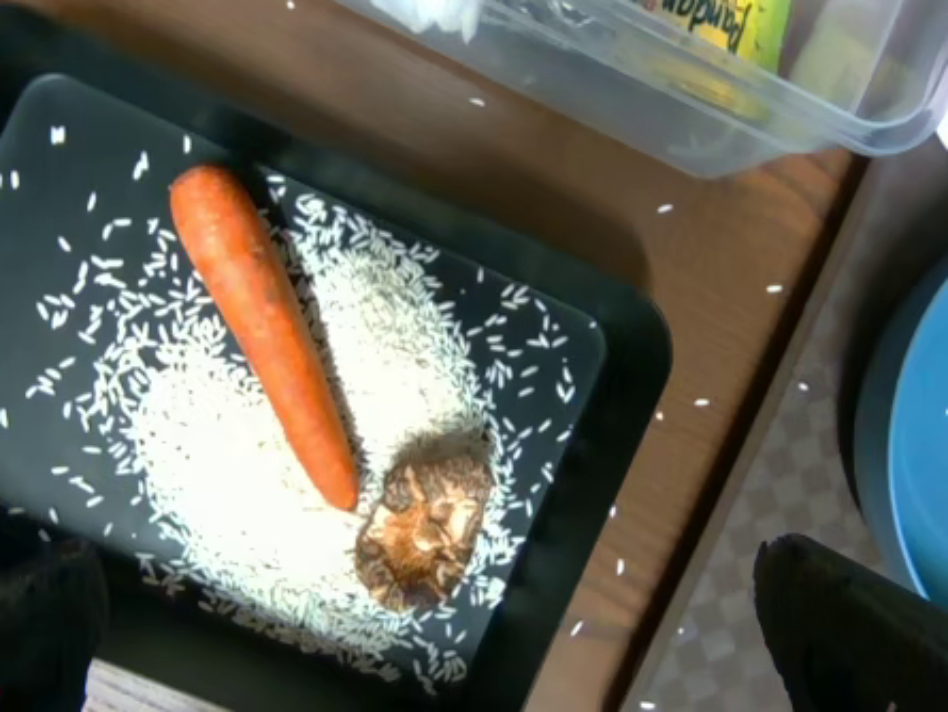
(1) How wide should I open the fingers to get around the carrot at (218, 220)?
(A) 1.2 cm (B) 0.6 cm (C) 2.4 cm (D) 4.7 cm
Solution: (C) 2.4 cm
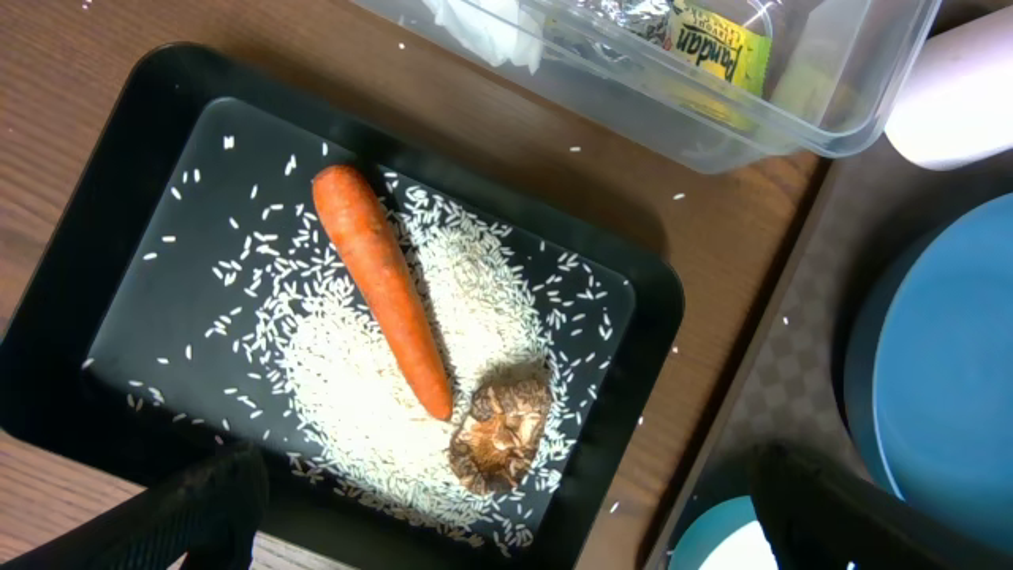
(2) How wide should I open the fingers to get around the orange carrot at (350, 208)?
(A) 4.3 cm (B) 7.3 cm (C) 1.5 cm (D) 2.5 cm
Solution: (D) 2.5 cm
